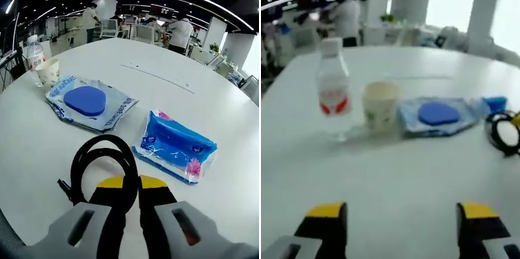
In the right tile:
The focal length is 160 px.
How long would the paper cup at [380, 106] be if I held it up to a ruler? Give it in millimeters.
Roughly 97 millimeters

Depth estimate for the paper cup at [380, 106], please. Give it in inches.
Roughly 10.1 inches

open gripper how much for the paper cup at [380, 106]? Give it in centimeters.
Roughly 5.6 centimeters

